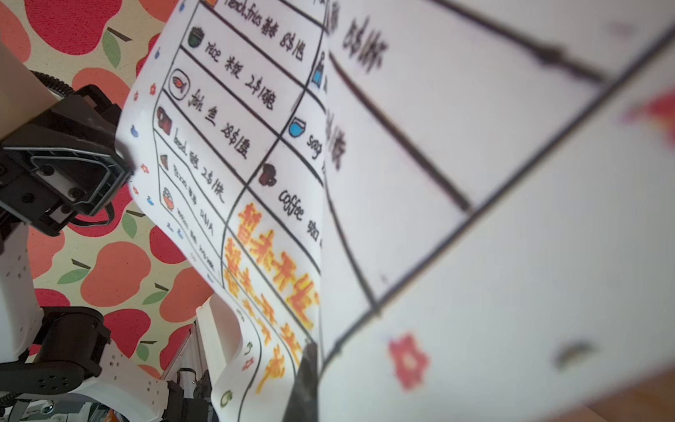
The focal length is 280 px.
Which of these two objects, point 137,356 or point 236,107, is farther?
point 137,356

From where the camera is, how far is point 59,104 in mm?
156

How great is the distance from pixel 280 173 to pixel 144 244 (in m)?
0.830

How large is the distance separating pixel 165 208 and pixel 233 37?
0.098m

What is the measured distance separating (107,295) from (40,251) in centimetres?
18.7

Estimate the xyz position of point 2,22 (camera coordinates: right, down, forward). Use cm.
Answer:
(-66.0, -34.4, 48.4)

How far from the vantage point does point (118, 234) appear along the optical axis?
0.698 m

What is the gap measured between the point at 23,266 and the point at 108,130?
0.253 meters

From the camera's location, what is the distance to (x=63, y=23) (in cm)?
53.0

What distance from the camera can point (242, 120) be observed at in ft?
0.349

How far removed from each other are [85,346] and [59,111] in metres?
0.361

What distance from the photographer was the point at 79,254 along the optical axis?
0.663 meters

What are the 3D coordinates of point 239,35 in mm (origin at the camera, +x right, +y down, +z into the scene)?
(-39, -65, 106)

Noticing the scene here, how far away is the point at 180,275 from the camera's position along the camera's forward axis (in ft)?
2.705

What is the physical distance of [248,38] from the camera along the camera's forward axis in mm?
105

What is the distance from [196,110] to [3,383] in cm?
43.0

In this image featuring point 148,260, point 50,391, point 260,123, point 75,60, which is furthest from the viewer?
point 148,260

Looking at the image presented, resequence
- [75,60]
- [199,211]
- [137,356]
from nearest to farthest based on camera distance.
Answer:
[199,211]
[75,60]
[137,356]

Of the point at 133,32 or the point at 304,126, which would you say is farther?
the point at 133,32

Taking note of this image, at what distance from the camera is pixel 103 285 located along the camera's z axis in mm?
716

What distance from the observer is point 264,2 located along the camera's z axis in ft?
0.391

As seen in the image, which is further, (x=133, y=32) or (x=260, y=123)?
(x=133, y=32)

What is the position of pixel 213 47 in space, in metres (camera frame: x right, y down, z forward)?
(-0.052, -0.064, 0.110)
